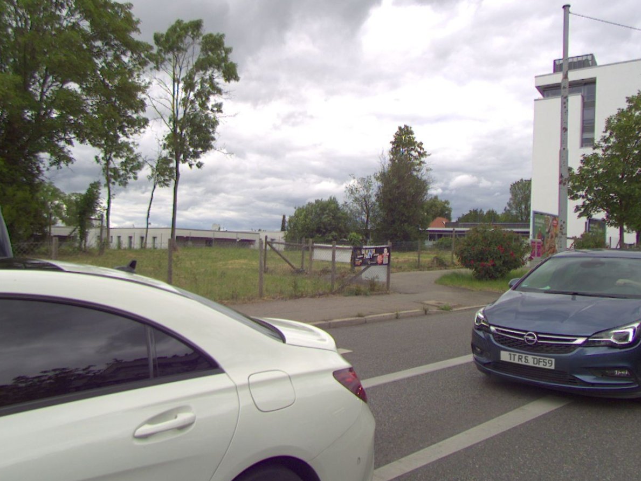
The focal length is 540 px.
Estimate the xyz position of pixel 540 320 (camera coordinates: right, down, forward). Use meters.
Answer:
(2.12, 0.74, 5.35)

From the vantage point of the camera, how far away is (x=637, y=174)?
1137 inches

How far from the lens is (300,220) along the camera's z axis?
5488 centimetres

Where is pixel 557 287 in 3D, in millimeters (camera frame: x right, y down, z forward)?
(2623, 507, 6147)

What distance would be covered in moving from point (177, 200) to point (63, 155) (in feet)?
33.6

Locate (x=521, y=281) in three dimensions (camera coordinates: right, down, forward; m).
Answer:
(2.43, 0.48, 6.70)

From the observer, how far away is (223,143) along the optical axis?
34.2 m

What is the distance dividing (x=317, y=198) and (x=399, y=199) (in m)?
9.43

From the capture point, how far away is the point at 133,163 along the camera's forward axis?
3816 centimetres

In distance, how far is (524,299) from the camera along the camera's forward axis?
19.4ft

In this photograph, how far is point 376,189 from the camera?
197ft

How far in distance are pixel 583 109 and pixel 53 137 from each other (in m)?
68.0

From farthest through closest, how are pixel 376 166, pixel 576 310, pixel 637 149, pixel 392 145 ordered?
pixel 392 145, pixel 376 166, pixel 637 149, pixel 576 310

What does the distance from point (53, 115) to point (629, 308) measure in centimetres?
2307

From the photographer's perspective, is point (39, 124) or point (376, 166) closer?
point (39, 124)

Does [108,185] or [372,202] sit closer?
[108,185]

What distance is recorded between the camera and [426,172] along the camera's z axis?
219 feet

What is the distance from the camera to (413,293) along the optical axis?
1493 cm

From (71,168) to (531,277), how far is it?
71.6 ft

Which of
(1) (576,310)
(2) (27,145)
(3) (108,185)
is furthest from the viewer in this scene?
(3) (108,185)

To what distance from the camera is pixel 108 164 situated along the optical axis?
38.1 metres

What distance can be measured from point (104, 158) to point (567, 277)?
35.7 metres

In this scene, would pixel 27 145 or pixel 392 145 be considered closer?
pixel 27 145
